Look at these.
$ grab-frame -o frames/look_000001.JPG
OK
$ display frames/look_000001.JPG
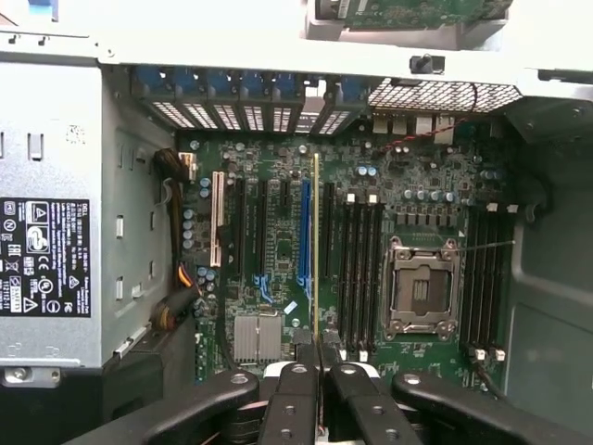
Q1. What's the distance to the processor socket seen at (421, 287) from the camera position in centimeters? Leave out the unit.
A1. 35.4

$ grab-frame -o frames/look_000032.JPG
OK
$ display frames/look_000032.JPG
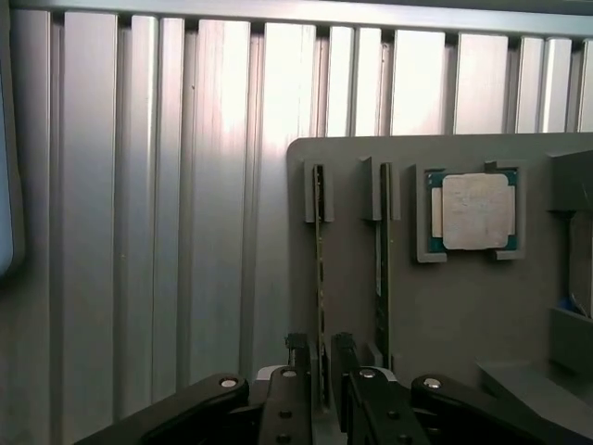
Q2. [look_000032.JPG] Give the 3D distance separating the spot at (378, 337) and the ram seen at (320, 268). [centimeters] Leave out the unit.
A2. 5.5

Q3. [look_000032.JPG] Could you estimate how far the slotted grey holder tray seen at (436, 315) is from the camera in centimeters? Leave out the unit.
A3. 22.3

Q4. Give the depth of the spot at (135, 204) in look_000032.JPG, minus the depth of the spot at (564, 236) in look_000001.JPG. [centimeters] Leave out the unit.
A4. -7.8

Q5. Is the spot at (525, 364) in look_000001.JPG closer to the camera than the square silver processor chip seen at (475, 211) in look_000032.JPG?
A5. no

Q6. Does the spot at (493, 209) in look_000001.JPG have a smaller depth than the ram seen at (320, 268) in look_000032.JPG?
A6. no

